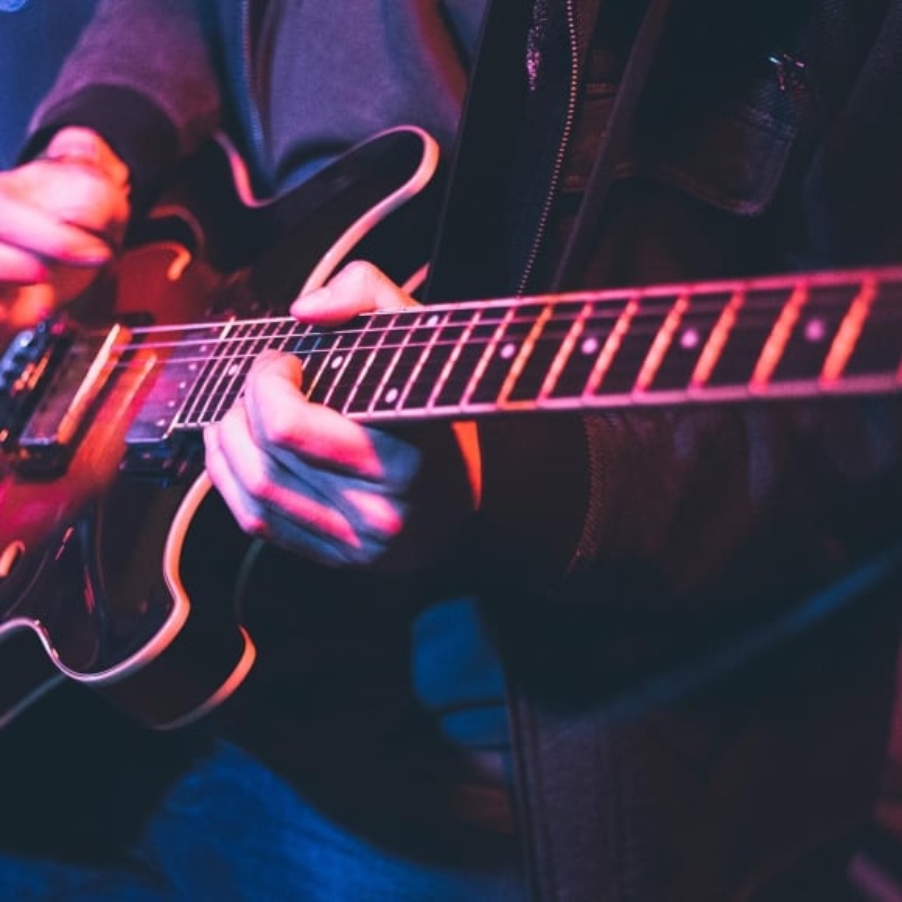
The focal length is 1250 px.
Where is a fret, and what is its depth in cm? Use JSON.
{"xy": [204, 377], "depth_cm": 58.3}
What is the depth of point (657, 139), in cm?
57.2
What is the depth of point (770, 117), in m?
0.564
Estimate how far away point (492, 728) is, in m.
0.620
